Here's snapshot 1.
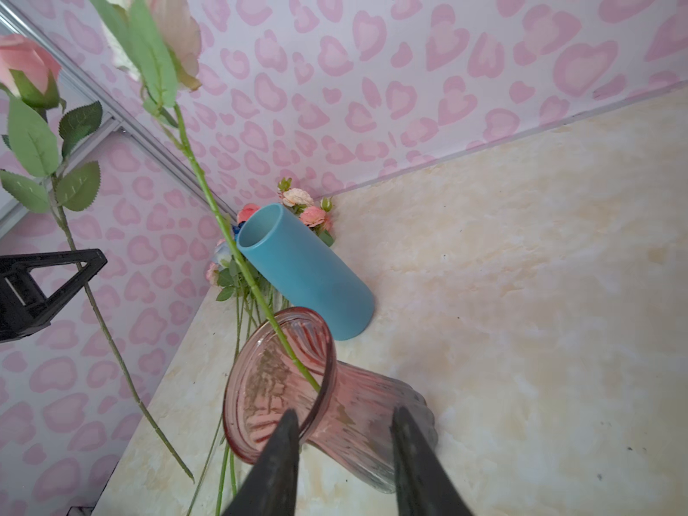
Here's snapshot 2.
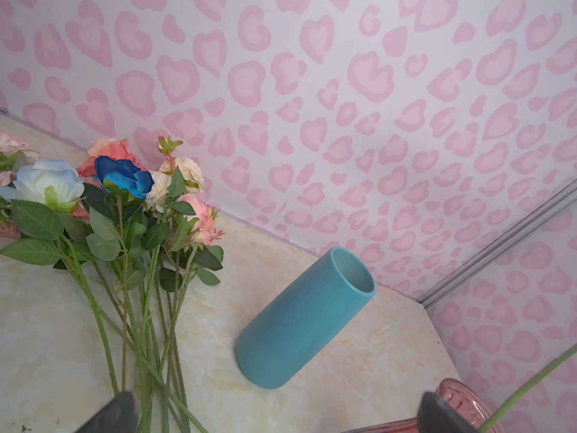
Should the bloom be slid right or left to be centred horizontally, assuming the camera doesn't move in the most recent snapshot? right
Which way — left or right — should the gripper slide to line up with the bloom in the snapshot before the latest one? left
